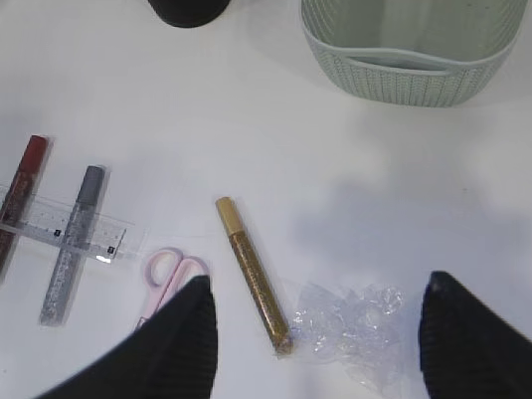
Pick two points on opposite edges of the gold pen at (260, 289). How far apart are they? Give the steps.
Real size ≈ 12.8 cm
Opposite edges: (221, 198), (288, 352)
Size in pixels = √((288 − 221)² + (352 − 198)²) = 168 px
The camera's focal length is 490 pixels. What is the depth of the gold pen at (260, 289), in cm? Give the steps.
Distance from the camera = focal length × real size ÷ size in pixels = 490 × 12.8 ÷ 168 = 37.3 cm
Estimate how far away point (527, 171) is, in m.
0.373
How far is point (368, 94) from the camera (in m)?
0.389
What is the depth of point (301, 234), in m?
0.381
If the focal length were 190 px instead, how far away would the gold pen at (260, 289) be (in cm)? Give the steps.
Distance from the camera = focal length × real size ÷ size in pixels = 190 × 12.8 ÷ 168 = 14.5 cm
